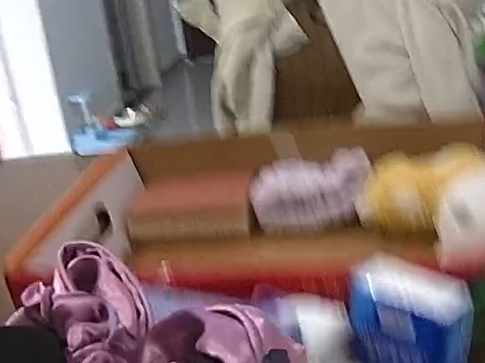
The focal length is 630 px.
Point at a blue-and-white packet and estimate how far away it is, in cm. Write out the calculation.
Location: (409, 325)
Endpoints: (350, 334), (470, 345)
Span in pixels = sqrt((470 - 350)^2 + (345 - 334)^2) = 121 px
True span: about 5.6 cm
Distance = focal length * true span / span in pixels = 630 * 5.6 / 121 = 29.2 cm
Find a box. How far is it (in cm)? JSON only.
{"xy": [72, 216], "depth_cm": 43.2}
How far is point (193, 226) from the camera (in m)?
0.478
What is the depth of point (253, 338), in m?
0.132
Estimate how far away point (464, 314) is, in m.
0.258
